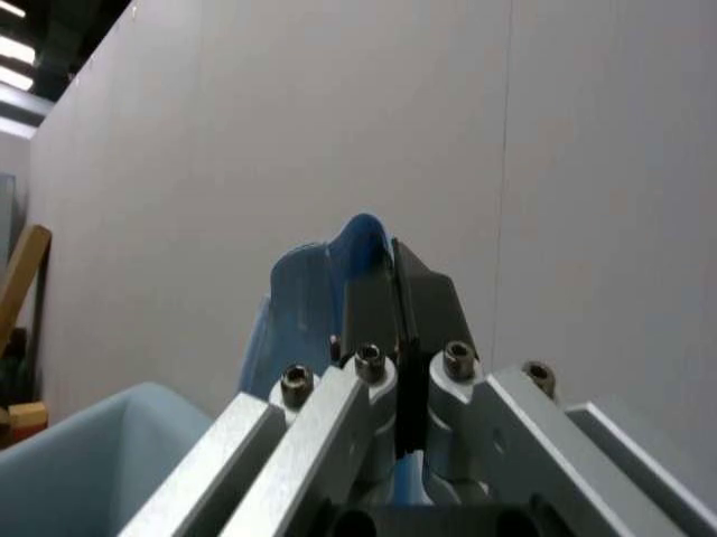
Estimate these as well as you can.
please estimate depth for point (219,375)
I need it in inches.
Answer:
Its depth is about 41.3 in.
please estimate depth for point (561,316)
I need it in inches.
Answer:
Its depth is about 18.2 in.
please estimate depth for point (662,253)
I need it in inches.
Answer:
Its depth is about 15.8 in.
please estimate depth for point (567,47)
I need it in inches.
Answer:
Its depth is about 19.6 in.
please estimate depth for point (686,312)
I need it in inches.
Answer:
Its depth is about 15.2 in.
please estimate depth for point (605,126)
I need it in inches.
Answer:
Its depth is about 17.7 in.
